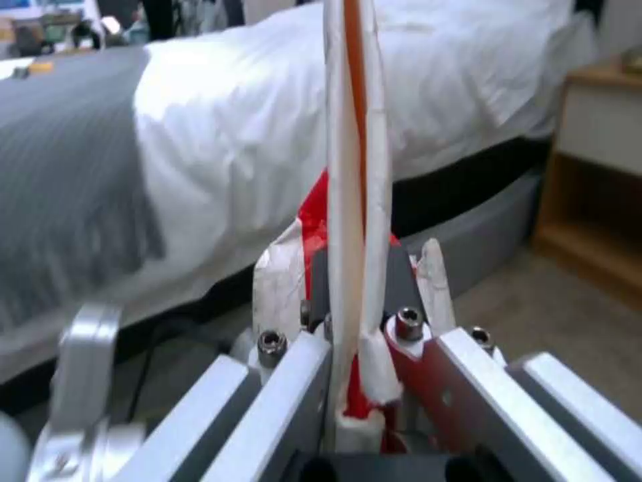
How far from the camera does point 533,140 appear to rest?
1.025 metres

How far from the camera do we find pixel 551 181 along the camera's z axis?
1.017m

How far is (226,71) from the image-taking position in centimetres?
56.7

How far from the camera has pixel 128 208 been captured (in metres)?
0.491

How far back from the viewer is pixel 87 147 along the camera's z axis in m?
0.467

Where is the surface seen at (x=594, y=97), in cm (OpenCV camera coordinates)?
(69.5, -27.9, 82.7)

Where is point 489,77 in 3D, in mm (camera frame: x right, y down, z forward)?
(377, -281, 731)

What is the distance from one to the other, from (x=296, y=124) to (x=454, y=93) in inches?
15.73

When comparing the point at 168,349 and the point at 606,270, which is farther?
the point at 606,270

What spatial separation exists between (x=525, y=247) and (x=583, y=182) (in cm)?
25.1

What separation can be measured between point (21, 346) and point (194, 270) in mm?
253

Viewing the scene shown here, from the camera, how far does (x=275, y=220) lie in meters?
0.624

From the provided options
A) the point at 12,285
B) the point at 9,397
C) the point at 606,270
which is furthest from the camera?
the point at 606,270

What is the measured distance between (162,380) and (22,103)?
493 mm

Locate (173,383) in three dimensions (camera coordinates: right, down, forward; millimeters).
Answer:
(-354, 252, 773)

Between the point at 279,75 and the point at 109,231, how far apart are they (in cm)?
33.9

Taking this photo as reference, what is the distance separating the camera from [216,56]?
2.056 ft

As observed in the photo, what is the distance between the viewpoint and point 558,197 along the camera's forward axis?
105.9 cm

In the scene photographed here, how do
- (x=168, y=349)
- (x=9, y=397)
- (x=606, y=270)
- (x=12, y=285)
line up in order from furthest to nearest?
(x=606, y=270) > (x=168, y=349) > (x=9, y=397) > (x=12, y=285)

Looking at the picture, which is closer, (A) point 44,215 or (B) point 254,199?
(A) point 44,215

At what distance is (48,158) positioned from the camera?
0.449m

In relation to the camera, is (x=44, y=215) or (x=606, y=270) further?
(x=606, y=270)

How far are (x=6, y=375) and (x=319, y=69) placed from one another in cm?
63.6
